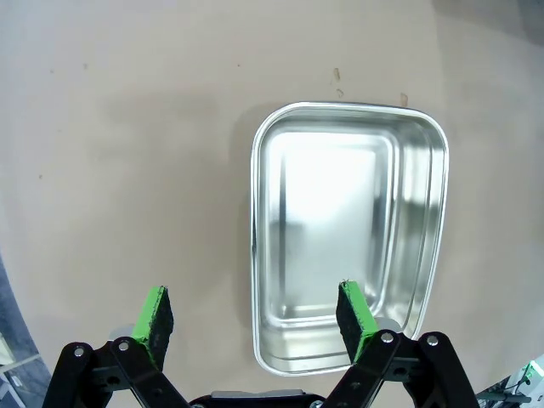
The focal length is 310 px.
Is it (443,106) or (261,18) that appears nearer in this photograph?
(261,18)

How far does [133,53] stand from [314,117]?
14.1cm

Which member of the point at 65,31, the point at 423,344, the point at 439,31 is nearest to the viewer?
the point at 423,344

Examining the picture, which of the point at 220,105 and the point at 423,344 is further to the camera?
the point at 220,105

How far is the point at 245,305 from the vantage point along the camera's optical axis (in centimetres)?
24.8

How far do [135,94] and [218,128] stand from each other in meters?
0.068

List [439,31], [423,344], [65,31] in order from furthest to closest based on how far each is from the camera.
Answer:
[439,31] → [65,31] → [423,344]

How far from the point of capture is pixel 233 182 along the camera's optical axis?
0.222m

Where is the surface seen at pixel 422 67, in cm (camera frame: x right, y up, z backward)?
(12.8, 11.7, -21.0)

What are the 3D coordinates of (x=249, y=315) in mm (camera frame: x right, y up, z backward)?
(-13, -89, -251)

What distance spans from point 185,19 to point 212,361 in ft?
0.947

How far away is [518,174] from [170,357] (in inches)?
15.42

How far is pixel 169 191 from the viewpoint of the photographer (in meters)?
0.220

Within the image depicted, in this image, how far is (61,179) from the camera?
0.210m

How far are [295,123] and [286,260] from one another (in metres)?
0.105

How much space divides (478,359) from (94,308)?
0.451 meters

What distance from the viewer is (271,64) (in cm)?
20.4

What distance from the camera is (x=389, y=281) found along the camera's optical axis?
0.818ft

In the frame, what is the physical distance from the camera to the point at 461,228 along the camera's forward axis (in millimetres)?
249

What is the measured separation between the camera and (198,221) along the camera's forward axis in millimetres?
227

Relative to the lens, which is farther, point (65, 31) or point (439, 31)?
point (439, 31)

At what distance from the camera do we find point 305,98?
8.31 inches

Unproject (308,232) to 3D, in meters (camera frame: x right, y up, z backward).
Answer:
(0.033, -0.017, -0.236)
